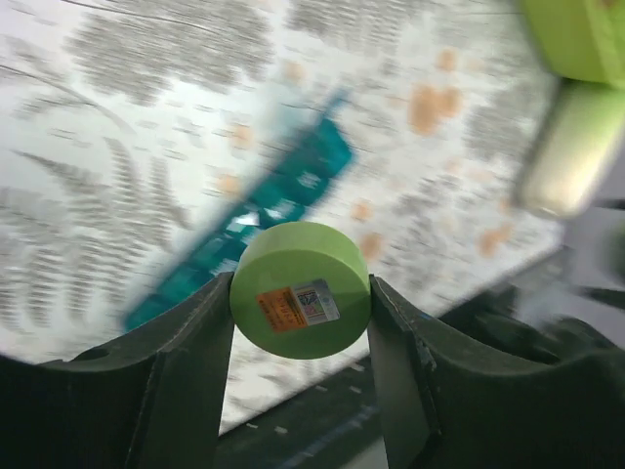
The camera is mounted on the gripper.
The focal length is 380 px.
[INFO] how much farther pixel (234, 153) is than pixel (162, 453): 18.6 centimeters
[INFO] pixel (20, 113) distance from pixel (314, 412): 33.3 centimeters
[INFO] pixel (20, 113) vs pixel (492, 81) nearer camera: Pixel (20, 113)
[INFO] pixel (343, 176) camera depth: 32.4 centimeters
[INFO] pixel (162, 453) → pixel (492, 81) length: 47.5 centimeters
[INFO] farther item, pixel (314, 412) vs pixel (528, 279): Pixel (528, 279)
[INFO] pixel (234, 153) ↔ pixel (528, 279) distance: 53.1 centimeters
